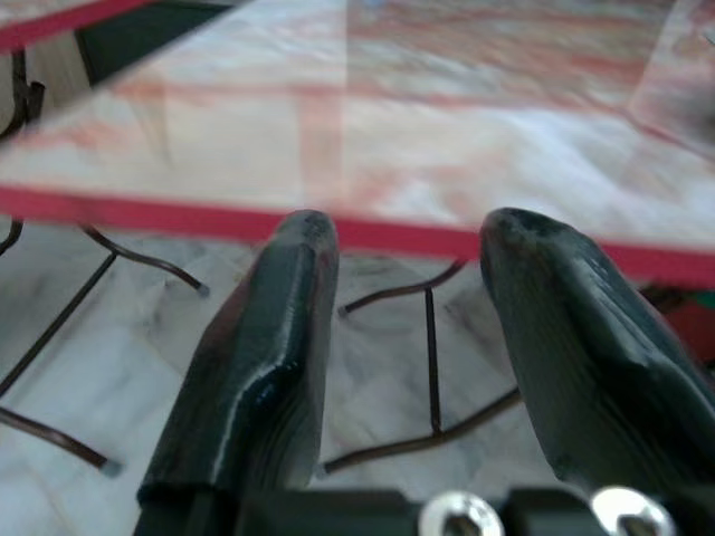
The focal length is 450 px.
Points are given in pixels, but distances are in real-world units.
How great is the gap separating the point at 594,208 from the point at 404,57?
244 millimetres

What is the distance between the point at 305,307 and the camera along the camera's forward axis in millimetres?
64

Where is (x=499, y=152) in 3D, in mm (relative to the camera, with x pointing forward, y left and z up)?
(241, -77, 59)

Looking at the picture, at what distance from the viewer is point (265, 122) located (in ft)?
0.859

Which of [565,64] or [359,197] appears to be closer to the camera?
[359,197]

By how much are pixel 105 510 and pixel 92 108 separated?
0.758 m

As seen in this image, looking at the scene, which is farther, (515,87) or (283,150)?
(515,87)

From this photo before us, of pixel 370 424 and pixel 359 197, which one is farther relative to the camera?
pixel 370 424

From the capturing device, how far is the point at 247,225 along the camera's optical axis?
190 mm

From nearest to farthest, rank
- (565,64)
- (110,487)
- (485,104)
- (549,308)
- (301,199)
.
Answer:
1. (549,308)
2. (301,199)
3. (485,104)
4. (565,64)
5. (110,487)

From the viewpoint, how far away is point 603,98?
0.312 meters

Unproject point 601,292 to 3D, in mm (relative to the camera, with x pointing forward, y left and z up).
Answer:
(62, -34, -4)

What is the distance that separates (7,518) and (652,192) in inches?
39.75

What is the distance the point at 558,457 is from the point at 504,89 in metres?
0.301

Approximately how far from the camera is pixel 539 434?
7.7 centimetres

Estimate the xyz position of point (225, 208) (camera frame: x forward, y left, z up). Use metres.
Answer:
(0.190, 0.056, 0.023)

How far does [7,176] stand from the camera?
204 mm

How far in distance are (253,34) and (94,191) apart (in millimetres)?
310

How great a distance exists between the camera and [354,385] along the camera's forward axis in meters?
0.959

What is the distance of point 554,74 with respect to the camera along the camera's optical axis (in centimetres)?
35.2

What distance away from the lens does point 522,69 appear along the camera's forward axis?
361 mm

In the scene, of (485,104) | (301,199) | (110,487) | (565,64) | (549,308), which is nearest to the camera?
(549,308)

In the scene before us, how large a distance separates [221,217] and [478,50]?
318mm
